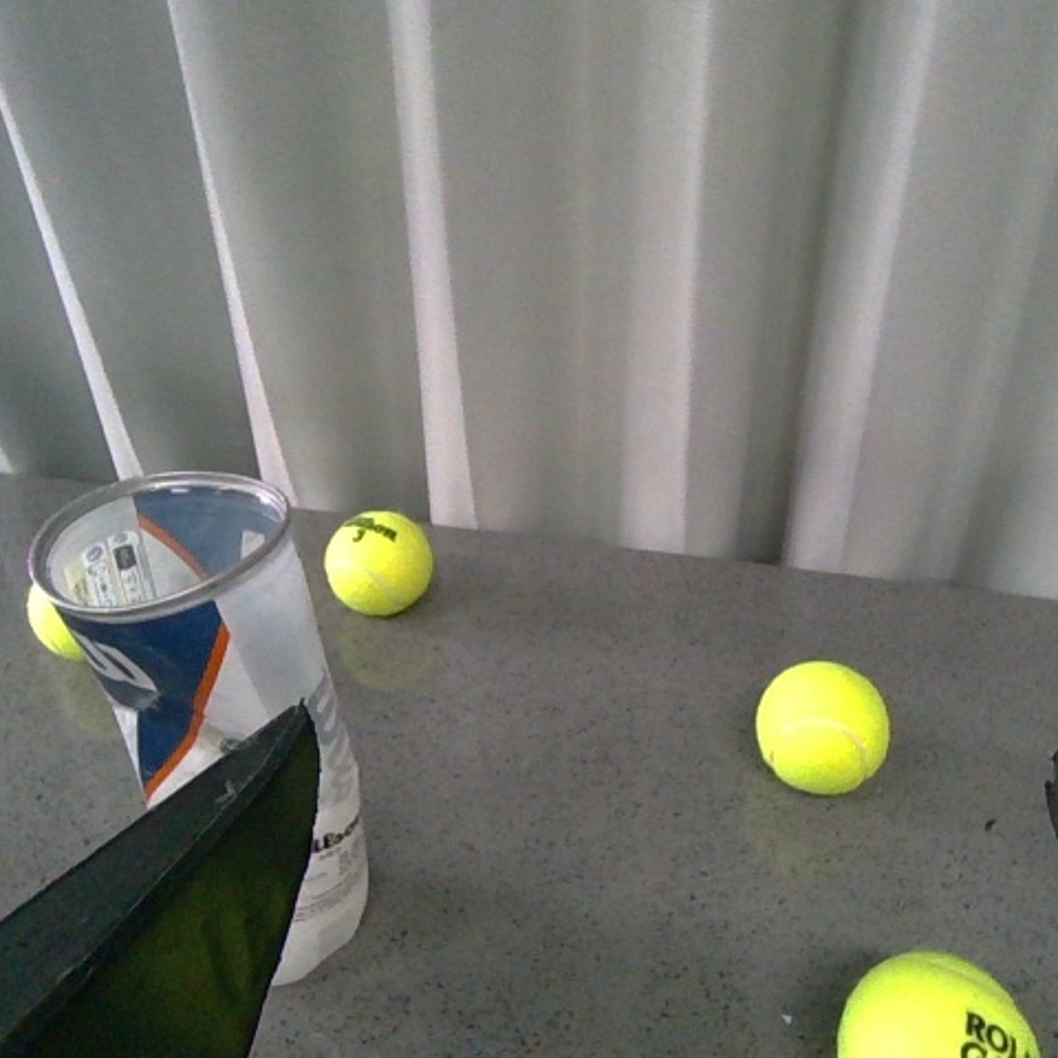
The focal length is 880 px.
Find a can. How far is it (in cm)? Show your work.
Position in the image: (223, 682)
Edge pixels: (135, 768), (328, 661)
Span in pixels = √((328 - 135)² + (768 - 661)²) = 221 px
Actual span ≈ 7.2 cm
Depth = focal length × actual span / span in pixels = 880 × 7.2 / 221 = 28.7 cm
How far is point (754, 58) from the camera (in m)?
0.492
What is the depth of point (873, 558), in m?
0.649
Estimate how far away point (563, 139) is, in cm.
54.6
